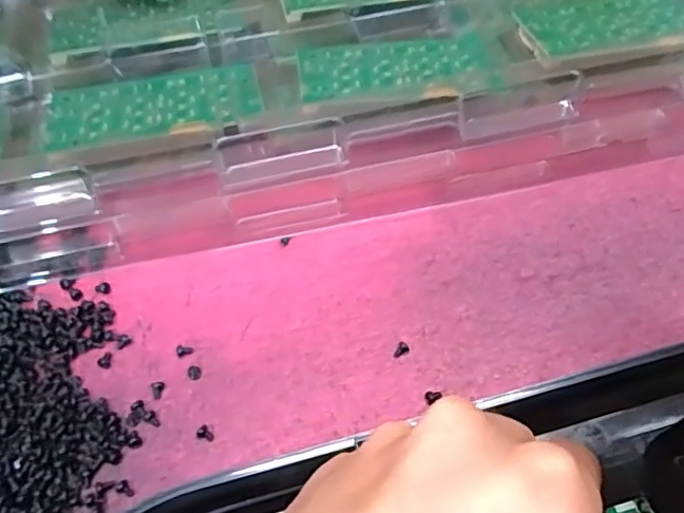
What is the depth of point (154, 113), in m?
0.276
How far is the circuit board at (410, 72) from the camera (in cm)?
28.6
